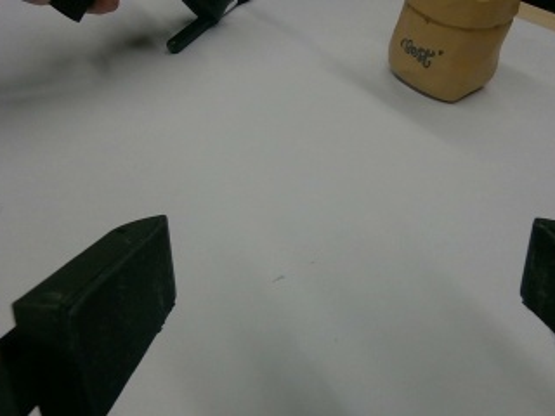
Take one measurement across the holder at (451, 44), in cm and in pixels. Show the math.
True span: about 8.0 cm
Opposite edges: (389, 51), (498, 51)
Span in the image = 498 - 389 = 109 px
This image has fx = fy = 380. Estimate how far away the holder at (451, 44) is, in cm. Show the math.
Depth = focal length * true span / span in the image = 380 * 8.0 / 109 = 27.9 cm
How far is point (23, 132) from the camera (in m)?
0.264
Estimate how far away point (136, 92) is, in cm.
29.8
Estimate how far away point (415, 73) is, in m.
0.290
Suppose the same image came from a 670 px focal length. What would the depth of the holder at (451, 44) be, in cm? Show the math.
Depth = focal length * true span / span in the image = 670 * 8.0 / 109 = 49.2 cm
